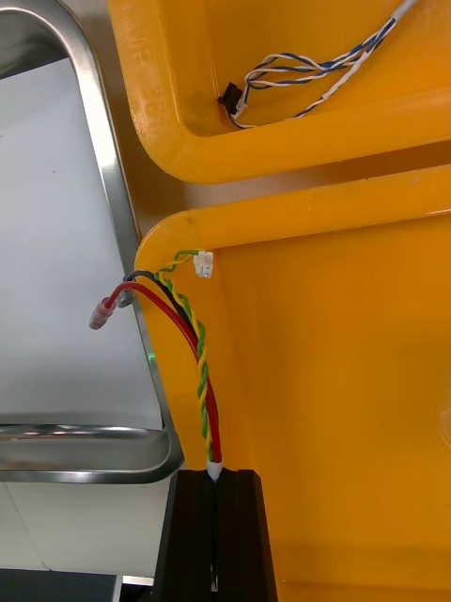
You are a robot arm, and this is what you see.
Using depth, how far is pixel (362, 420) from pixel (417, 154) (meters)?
About 0.148 meters, straight-line.

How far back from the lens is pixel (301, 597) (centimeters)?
It's roughly 26.8 centimeters from the lens.

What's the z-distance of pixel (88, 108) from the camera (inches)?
6.3 inches or so.

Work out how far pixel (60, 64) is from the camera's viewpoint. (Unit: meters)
Approximately 0.177 meters.

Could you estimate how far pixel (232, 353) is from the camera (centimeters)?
Around 21.9 centimeters.

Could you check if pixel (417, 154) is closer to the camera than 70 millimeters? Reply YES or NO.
NO

